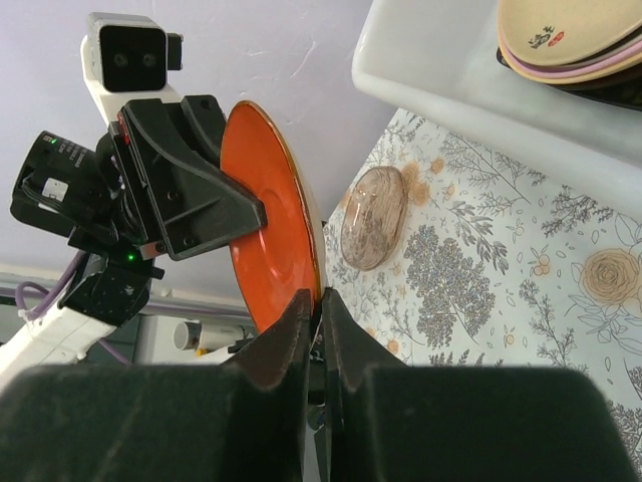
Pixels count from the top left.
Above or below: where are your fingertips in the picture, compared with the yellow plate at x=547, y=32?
below

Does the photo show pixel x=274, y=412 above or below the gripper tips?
below

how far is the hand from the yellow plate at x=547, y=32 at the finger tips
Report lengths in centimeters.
28.2 centimetres

